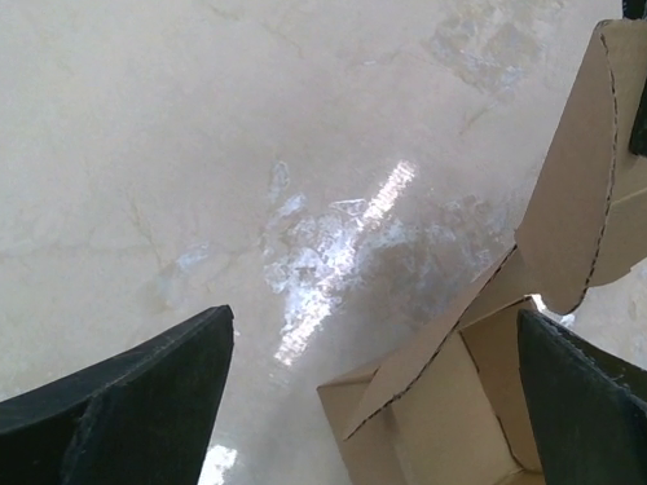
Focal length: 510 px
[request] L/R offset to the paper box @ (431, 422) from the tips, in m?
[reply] 0.028 meters right.
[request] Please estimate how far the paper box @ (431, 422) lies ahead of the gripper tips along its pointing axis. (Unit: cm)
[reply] 4.0 centimeters.
